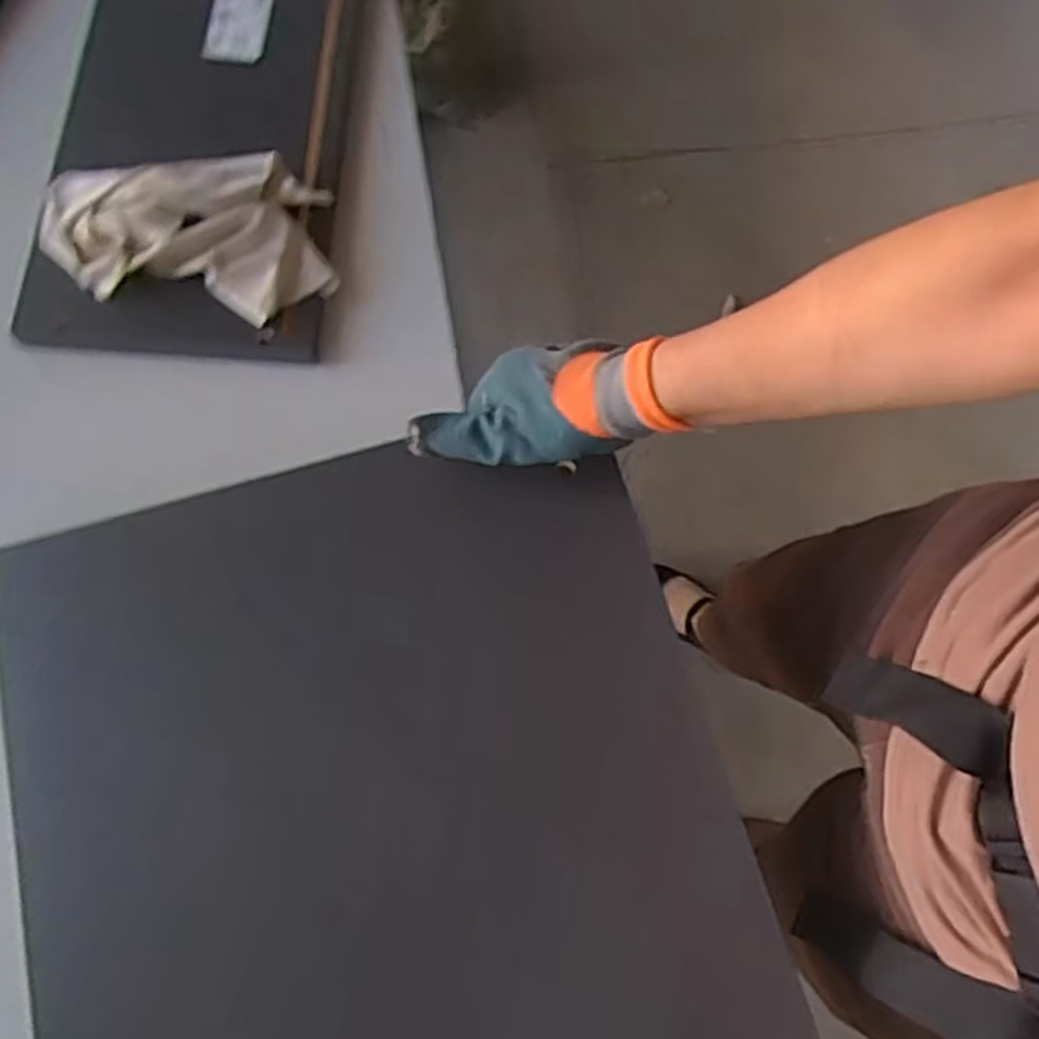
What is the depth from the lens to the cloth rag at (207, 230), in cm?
59.1
